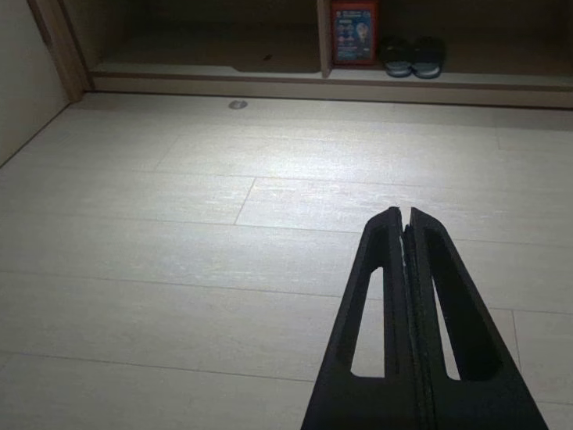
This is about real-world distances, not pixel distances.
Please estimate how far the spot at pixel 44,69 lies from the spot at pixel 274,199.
0.90 meters
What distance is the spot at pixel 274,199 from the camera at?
1.27 meters
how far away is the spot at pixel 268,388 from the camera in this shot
0.87 meters
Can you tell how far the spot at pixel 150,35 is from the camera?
2.02 meters
